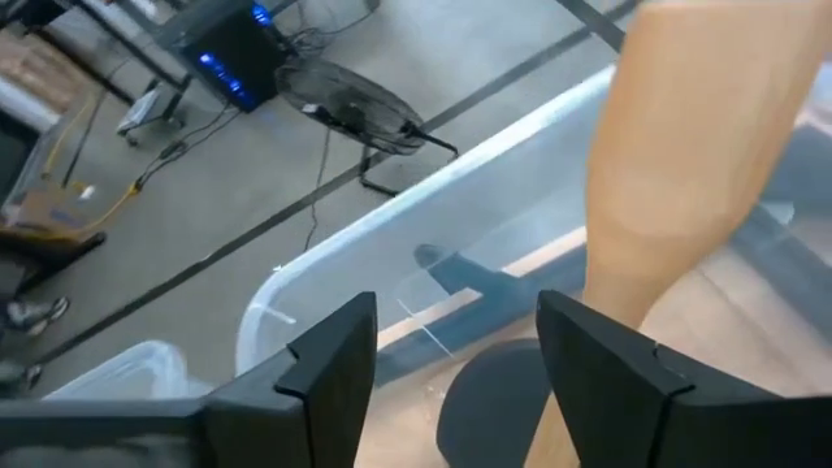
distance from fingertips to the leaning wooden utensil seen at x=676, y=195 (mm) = 99
